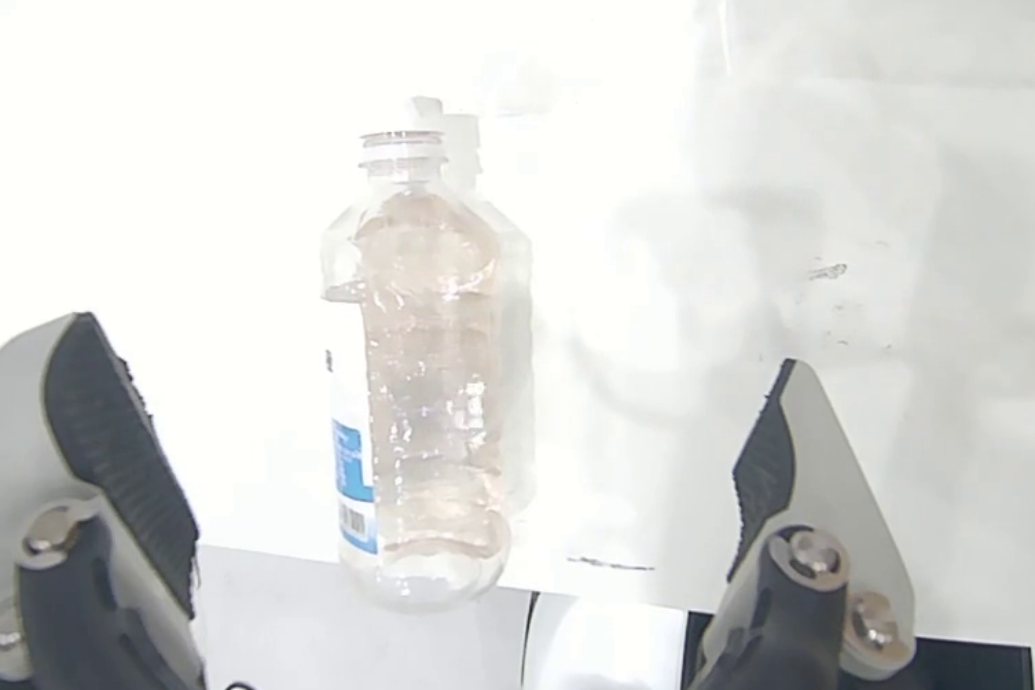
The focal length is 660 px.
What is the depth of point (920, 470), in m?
0.247
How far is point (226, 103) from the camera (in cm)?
27.1
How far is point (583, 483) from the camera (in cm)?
27.7
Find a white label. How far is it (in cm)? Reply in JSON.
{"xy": [347, 351], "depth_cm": 22.2}
